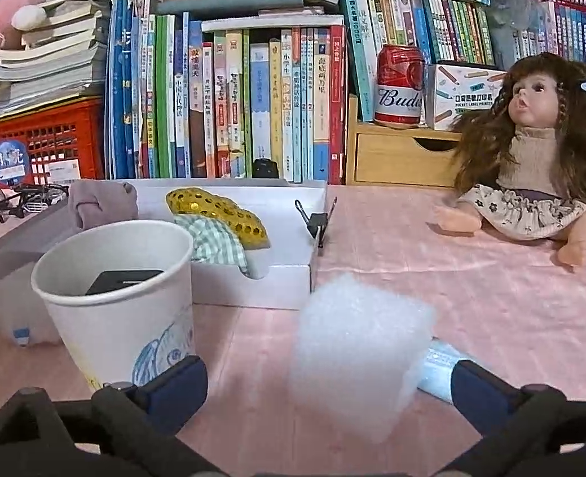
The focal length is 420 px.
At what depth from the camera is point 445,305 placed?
0.30 meters

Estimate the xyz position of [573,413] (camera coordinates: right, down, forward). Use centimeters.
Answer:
(5.8, 3.6, 6.8)

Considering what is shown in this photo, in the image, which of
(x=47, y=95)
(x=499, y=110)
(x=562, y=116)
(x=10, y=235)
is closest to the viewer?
(x=10, y=235)

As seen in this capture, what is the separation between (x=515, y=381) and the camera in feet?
0.71

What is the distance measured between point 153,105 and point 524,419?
0.62 m

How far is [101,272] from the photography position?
0.20 m

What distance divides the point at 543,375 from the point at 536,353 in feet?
0.07

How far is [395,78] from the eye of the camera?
0.53 metres

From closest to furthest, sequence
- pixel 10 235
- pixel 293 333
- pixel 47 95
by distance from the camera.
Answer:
1. pixel 293 333
2. pixel 10 235
3. pixel 47 95

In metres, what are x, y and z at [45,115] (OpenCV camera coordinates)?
(-0.381, -0.190, 0.546)

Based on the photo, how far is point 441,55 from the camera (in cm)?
57.6

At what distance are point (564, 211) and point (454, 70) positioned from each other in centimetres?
26.6

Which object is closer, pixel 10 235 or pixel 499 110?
pixel 10 235

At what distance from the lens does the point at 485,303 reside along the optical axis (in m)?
0.30

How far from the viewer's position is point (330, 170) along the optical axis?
23.45 inches

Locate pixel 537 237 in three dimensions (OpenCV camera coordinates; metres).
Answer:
(0.241, -0.003, 0.367)

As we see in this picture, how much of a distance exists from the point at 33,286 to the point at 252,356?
0.14 m

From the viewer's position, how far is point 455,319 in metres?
0.28

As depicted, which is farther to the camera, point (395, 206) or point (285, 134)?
point (285, 134)

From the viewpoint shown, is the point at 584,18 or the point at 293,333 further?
the point at 584,18

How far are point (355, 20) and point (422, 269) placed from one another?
1.300ft

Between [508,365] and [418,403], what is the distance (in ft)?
0.23

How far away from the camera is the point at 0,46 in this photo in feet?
1.67
